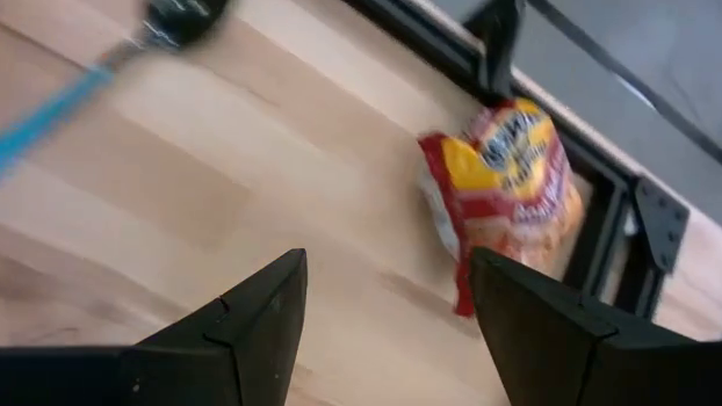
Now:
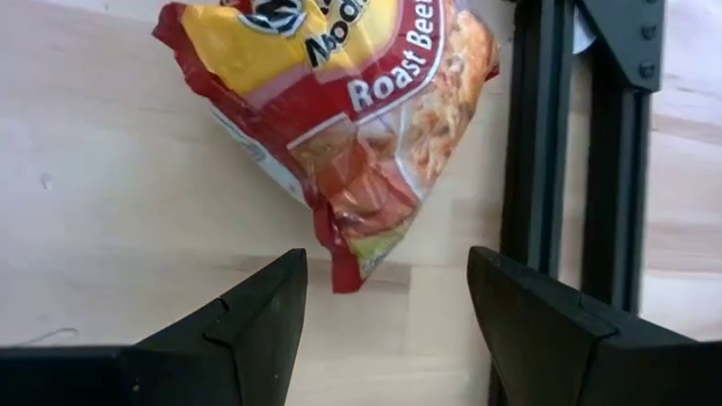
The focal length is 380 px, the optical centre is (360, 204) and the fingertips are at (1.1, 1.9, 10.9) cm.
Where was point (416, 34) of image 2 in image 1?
[549, 191]
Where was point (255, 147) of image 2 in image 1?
[444, 217]
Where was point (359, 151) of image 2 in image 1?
[505, 241]
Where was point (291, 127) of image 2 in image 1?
[475, 215]
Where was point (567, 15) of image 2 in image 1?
[623, 210]
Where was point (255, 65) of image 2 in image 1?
[473, 178]
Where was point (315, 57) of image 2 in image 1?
[505, 185]
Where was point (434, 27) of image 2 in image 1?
[558, 191]
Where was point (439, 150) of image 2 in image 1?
[543, 257]
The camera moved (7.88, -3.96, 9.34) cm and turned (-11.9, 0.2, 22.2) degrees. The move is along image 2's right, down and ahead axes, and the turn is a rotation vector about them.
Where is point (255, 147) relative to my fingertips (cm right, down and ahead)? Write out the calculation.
Match in image 1: (444, 217)
Lens distortion: small
Corrected for the turn = (444, 217) rotated by (11.9, -0.2, -22.2) degrees = (428, 106)
Parallax in x = 428 - 255 = 173 px
Pixels from centre = 428 - 360 = 68 px
Depth = (focal length · move right - pixels from centre · move ahead) / parallax = (380 · 7.88 - 68 · 9.34) / 173 = (2994.4 - 635.12) / 173 = 2359.28 / 173 = 13.6 cm
Right of the camera = (x - centre x) · depth / focal length = (255 - 360) · 13.6 / 380 = -3.8 cm
Down from the camera = (y - centre y) · depth / focal length = (147 - 204) · 13.6 / 380 = -2.0 cm
Offset = (right, down, depth) - fingertips = (-3.8, -2.0, 13.6) - (1.1, 1.9, 10.9) = (-4.9, -3.9, 2.7) cm
Between the fingers? no
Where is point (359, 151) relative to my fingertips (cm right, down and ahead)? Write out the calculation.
Match in image 1: (505, 241)
Lens distortion: small
Corrected for the turn = (505, 241) rotated by (11.9, -0.2, -22.2) degrees = (494, 105)
Parallax in x = 494 - 359 = 135 px
Pixels from centre = 494 - 360 = 134 px
Depth = (focal length · move right - pixels from centre · move ahead) / parallax = (380 · 7.88 - 134 · 9.34) / 135 = (2994.4 - 1251.56) / 135 = 1742.84 / 135 = 12.9 cm
Right of the camera = (x - centre x) · depth / focal length = (359 - 360) · 12.9 / 380 = 0.0 cm
Down from the camera = (y - centre y) · depth / focal length = (151 - 204) · 12.9 / 380 = -1.8 cm
Offset = (right, down, depth) - fingertips = (0.0, -1.8, 12.9) - (1.1, 1.9, 10.9) = (-1.1, -3.7, 2.0) cm
Between the fingers? no
